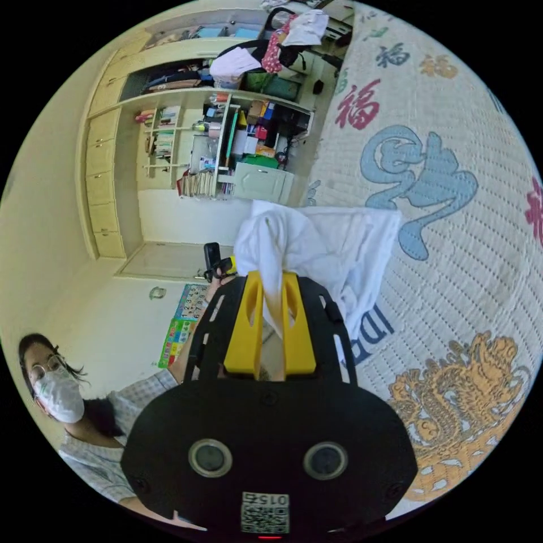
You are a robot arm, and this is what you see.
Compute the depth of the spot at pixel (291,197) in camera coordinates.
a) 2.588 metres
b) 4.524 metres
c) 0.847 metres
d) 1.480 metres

d

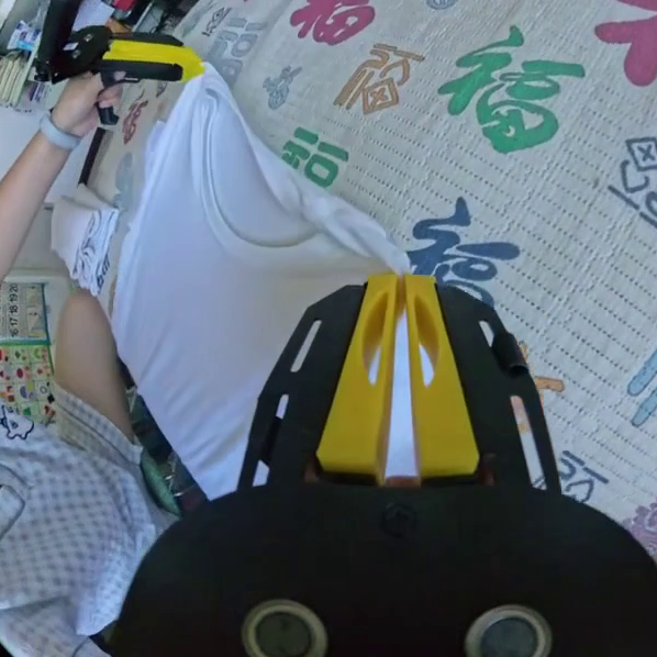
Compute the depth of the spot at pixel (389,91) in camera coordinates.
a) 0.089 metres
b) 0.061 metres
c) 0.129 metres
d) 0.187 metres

d

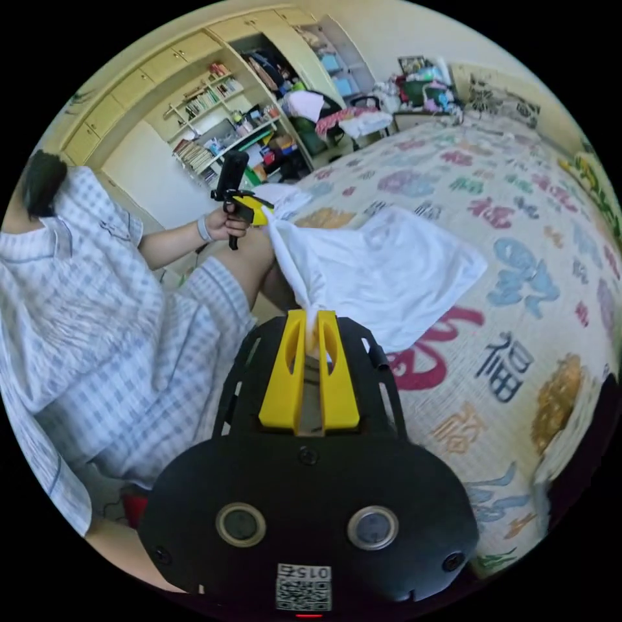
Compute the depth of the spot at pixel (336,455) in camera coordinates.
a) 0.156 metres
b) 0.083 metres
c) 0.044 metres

c

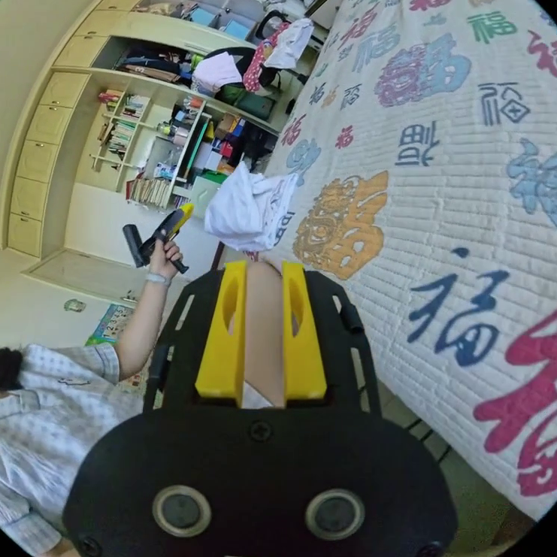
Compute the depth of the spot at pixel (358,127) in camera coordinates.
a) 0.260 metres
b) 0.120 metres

a

